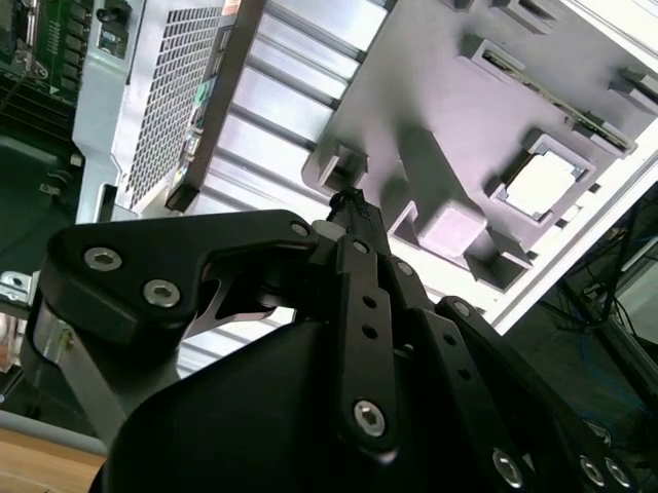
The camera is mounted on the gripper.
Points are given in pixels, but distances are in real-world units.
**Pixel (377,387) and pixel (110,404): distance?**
4.5 cm

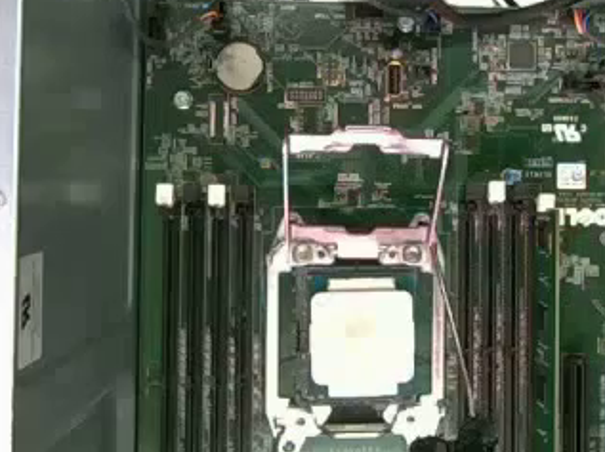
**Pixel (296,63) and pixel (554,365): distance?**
17.2 cm

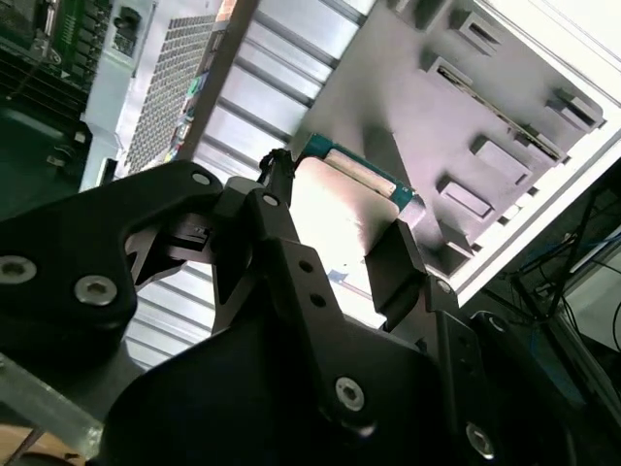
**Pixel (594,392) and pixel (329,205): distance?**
113.5 cm

